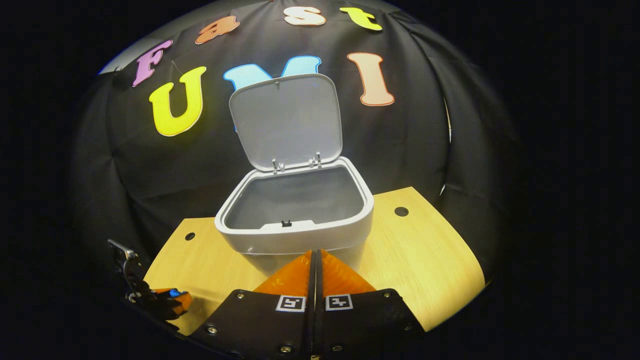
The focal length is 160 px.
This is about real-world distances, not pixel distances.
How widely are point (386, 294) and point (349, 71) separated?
2.213 ft

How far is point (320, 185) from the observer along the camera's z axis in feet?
1.11

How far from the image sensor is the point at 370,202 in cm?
17.8

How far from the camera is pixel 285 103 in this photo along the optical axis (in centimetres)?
23.8

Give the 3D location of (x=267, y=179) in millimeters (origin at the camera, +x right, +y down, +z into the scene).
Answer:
(-101, -10, 315)

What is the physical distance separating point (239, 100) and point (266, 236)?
25.0 centimetres

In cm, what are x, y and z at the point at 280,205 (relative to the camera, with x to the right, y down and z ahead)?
(-8.5, 5.7, 36.1)

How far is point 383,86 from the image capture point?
489mm

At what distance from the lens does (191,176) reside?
0.50 metres

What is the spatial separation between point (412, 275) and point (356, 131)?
57.2 cm

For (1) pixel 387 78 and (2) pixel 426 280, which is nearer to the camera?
(2) pixel 426 280

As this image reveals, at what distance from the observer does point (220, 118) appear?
17.12 inches

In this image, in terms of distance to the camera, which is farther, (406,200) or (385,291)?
(406,200)

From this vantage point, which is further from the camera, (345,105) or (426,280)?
(345,105)

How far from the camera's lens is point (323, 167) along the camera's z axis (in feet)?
1.03

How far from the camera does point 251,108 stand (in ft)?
0.76

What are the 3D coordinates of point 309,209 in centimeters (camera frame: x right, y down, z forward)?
(-1.9, 6.9, 38.2)

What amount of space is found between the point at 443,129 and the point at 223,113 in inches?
37.23

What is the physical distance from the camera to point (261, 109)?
23.8 centimetres

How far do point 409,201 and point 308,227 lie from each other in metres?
0.57

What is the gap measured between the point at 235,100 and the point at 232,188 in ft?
1.42

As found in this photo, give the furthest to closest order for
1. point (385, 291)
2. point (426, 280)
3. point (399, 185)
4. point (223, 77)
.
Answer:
point (399, 185) → point (223, 77) → point (426, 280) → point (385, 291)

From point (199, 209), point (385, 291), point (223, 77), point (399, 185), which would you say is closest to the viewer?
point (385, 291)
